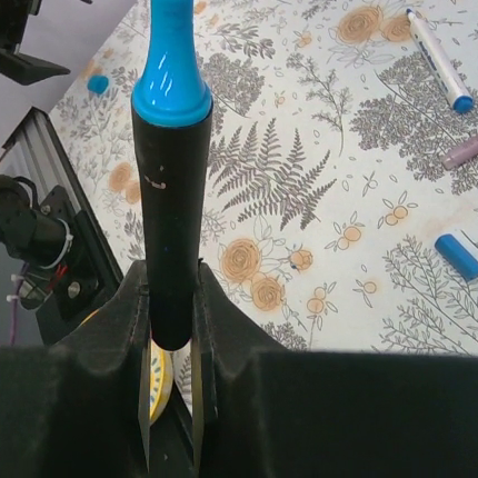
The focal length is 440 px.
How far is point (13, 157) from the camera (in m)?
0.752
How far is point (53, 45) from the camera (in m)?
0.695
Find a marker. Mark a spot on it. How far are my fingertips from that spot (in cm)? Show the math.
Where the fingertips would meet: at (175, 272), depth ≈ 14.9 cm
Marker: at (170, 190), depth ≈ 9.4 cm
Forward = object depth - fingertip depth = 9.4 - 14.9 = -5.5 cm
Right of the fingertips ≈ 0.0 cm
Down from the fingertips ≈ -2.5 cm
Total distance = √(forward² + right² + down²) = √((-5.5)² + 0.0² + (-2.5)²) = 6.0 cm
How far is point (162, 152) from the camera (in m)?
0.087
